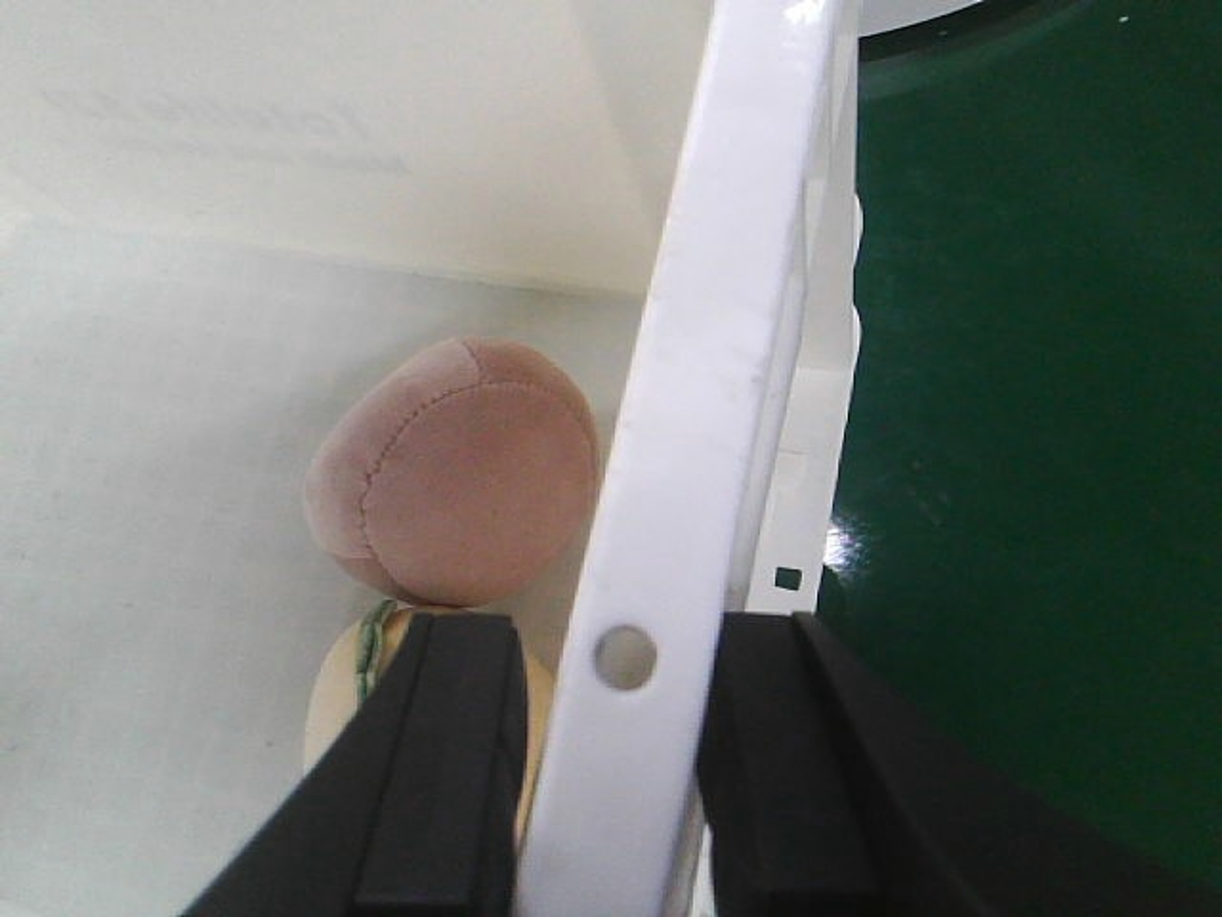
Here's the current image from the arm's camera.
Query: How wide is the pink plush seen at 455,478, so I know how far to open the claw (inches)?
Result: 3.5 in
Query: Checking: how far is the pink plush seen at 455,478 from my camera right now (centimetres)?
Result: 28.3 cm
